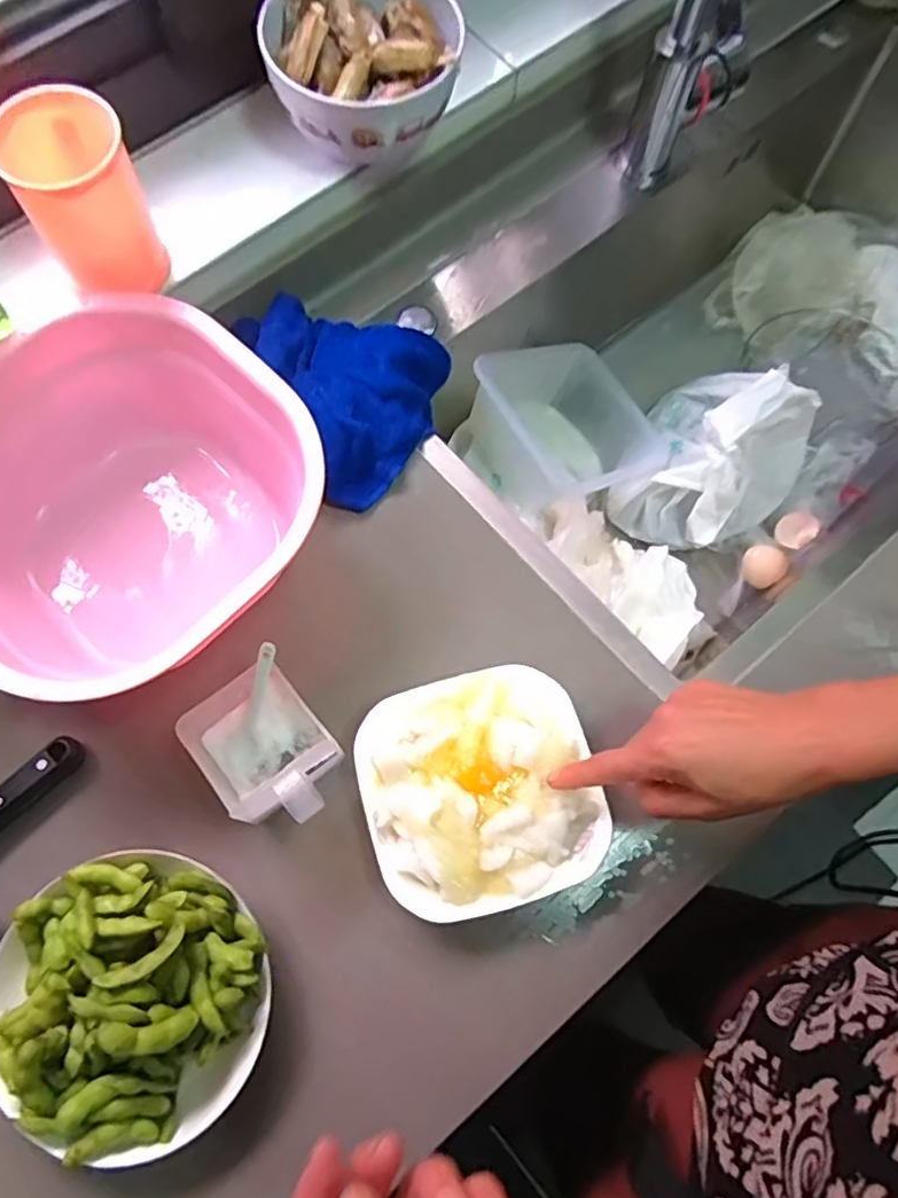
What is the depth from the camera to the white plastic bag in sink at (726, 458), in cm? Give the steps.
Edge pixels: (608, 518), (817, 395)
True span across the line of sight ≈ 24.8 cm
Apparent span = √((817 − 608)² + (518 − 395)²) = 243 px
Focal length ≈ 640 px
Distance = focal length × true span ÷ apparent span = 640 × 24.8 ÷ 243 = 65.3 cm
